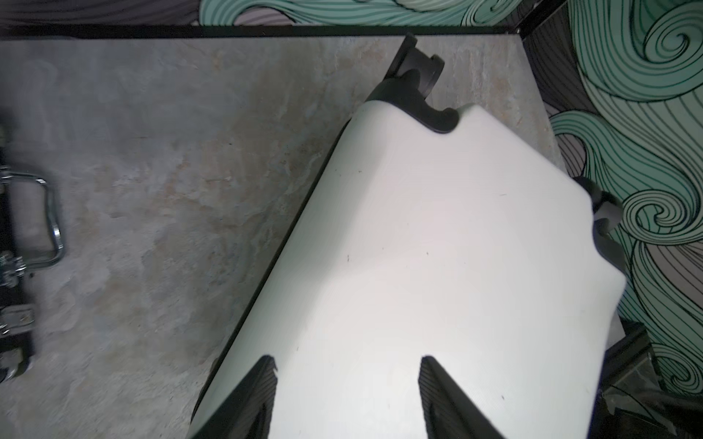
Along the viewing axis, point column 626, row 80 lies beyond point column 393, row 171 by 29.8 cm.
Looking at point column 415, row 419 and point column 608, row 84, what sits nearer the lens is point column 415, row 419.
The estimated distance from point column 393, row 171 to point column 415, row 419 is 15.7 cm.
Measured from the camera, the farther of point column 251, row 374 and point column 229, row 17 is point column 229, row 17.
